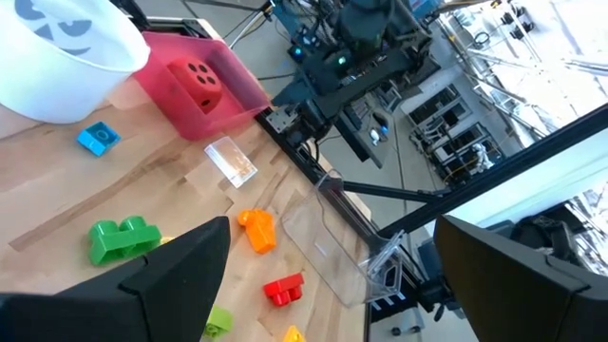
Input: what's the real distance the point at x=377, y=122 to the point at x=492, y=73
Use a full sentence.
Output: The estimated distance from the point at x=492, y=73 to the point at x=377, y=122 is 4.30 m.
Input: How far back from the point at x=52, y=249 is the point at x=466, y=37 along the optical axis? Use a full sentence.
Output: The difference in camera distance, the point at x=466, y=37 minus the point at x=52, y=249, is 4.47 m.
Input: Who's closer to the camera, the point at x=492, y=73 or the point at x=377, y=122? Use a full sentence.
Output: Out of the point at x=492, y=73 and the point at x=377, y=122, closest to the camera is the point at x=377, y=122.
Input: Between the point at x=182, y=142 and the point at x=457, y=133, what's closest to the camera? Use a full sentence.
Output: From the camera's viewpoint, the closer of the point at x=182, y=142 and the point at x=457, y=133 is the point at x=182, y=142.
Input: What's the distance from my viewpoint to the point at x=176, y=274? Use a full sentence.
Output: The depth of the point at x=176, y=274 is 0.07 m.
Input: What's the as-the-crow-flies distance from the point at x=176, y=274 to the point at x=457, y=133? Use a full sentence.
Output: The segment joining the point at x=176, y=274 and the point at x=457, y=133 has a length of 5.53 m.
